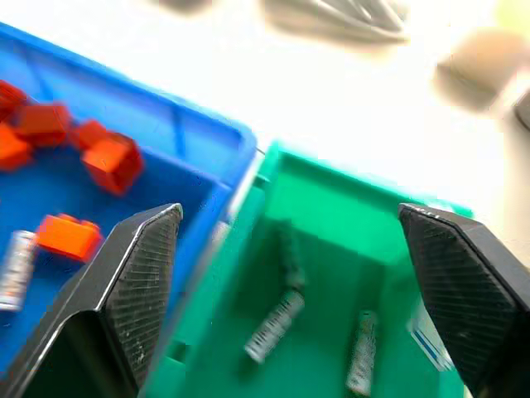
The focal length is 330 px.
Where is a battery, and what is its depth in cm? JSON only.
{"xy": [266, 337], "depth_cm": 19.1}
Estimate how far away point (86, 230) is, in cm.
20.0
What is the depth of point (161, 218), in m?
0.08
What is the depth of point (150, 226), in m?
0.08
